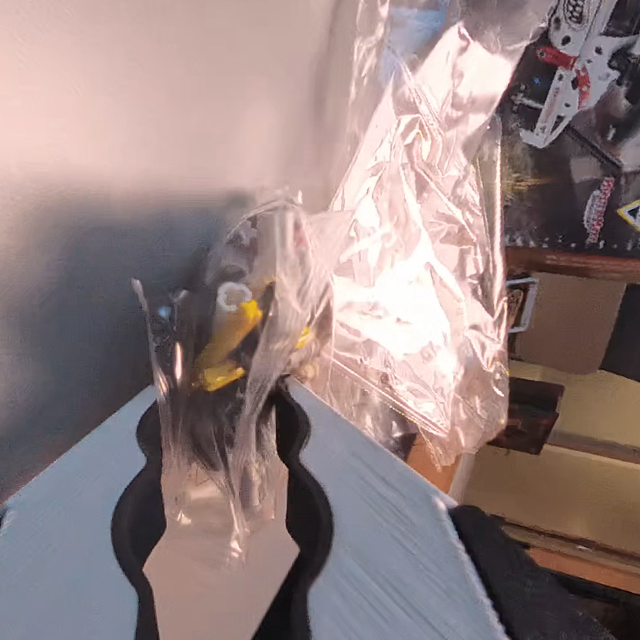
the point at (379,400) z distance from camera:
26.1cm
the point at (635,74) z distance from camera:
36.5cm
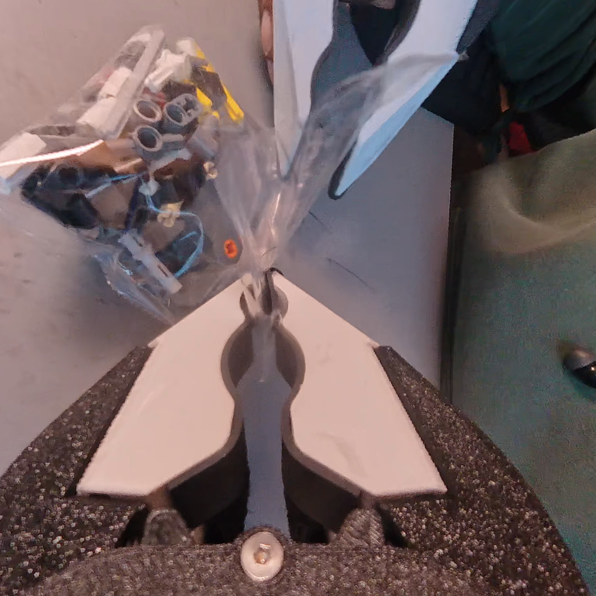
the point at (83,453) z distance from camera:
6.6cm
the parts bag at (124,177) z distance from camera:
10.2cm
